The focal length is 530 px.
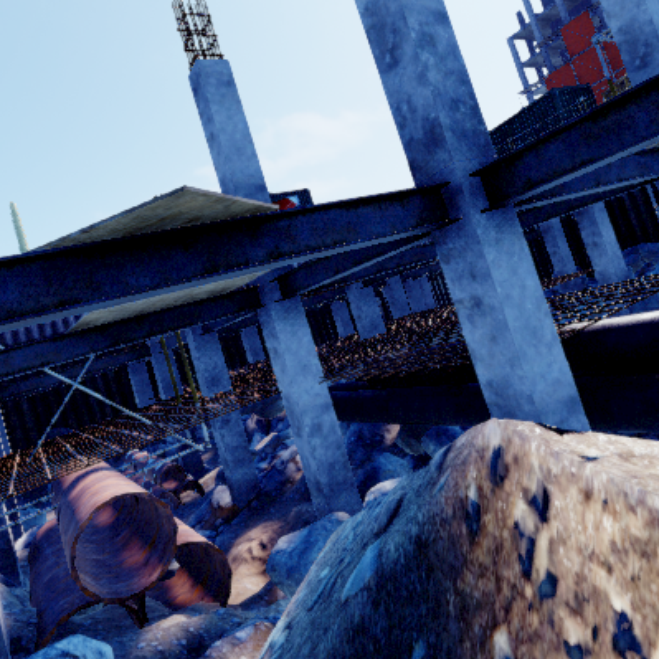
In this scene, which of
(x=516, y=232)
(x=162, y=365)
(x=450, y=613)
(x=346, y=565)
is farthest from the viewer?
(x=162, y=365)

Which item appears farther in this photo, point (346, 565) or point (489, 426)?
point (346, 565)

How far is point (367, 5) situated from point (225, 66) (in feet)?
16.3

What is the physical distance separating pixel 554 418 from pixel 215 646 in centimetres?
391

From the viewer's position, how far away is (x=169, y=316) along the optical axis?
338 inches

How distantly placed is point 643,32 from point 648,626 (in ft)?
29.8

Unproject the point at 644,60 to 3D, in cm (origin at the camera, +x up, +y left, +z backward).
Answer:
(412, -483, -729)

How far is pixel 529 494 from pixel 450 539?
0.67ft

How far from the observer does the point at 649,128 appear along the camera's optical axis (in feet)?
11.2

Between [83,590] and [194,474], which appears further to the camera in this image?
[194,474]

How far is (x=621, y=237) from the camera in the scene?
2088cm

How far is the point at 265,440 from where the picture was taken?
61.0ft

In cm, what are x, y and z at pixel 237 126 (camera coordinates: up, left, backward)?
(367, 164, -917)

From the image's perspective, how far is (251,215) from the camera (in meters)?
3.82

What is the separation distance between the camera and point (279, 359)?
9.29m

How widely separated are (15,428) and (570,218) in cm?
2587

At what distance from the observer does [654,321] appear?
6.03m

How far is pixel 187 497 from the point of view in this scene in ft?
52.2

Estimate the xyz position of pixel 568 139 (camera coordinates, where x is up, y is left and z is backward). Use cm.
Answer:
(153, -193, -395)

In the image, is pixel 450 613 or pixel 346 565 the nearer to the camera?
pixel 450 613

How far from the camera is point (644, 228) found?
19989 millimetres

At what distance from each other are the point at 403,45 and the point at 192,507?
13257mm

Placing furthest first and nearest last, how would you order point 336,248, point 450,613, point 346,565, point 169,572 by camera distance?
point 169,572, point 336,248, point 346,565, point 450,613
